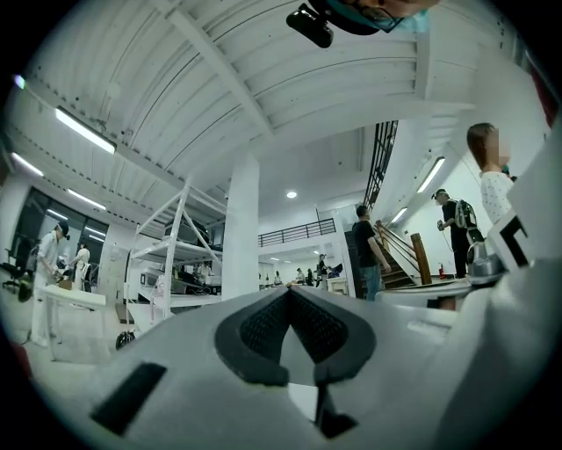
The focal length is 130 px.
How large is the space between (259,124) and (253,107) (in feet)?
0.667

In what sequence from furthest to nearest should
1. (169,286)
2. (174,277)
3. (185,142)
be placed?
(185,142) → (174,277) → (169,286)

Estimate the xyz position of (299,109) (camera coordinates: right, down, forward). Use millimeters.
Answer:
(171, -1352, 1287)

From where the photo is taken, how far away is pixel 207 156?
69.36 inches

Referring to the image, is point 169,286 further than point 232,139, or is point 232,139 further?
point 232,139

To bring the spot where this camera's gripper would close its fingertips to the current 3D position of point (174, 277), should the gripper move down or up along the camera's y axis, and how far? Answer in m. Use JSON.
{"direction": "down", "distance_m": 0.483}

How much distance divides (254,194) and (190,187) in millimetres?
658

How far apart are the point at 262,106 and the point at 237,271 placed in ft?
5.725

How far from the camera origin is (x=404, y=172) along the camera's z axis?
2.123m

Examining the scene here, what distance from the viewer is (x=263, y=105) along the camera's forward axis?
4.003ft

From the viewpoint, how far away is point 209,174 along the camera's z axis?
1.981 meters

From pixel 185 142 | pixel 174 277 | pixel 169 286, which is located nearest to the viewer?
pixel 169 286

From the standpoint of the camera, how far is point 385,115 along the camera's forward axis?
105.1 centimetres

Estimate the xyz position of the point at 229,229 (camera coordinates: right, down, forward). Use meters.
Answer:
(-0.507, 0.061, 1.172)

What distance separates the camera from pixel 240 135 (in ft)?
5.097

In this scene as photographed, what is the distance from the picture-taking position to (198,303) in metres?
0.785

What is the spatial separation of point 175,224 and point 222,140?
4.595ft

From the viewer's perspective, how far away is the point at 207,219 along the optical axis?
1.447 m

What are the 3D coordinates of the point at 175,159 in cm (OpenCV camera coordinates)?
(-178.2, -103.9, 167.8)

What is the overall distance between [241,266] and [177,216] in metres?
0.630

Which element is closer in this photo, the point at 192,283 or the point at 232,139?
the point at 192,283

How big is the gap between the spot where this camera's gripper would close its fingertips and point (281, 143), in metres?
1.708

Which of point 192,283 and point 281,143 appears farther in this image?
point 281,143

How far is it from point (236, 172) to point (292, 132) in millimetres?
836

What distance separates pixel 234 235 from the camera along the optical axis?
1.126 meters

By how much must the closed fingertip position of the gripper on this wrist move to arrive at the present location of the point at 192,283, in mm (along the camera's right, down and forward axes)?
(-984, 588, 1066)
